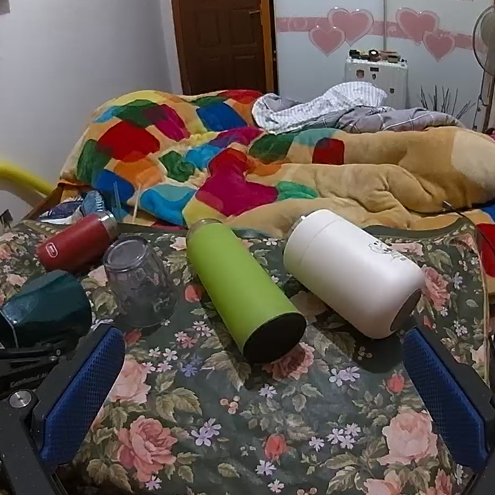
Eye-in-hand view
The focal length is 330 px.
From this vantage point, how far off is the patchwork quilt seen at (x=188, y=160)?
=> 88.6 centimetres
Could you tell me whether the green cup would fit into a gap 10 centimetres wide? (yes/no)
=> yes
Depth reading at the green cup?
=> 26.7 centimetres
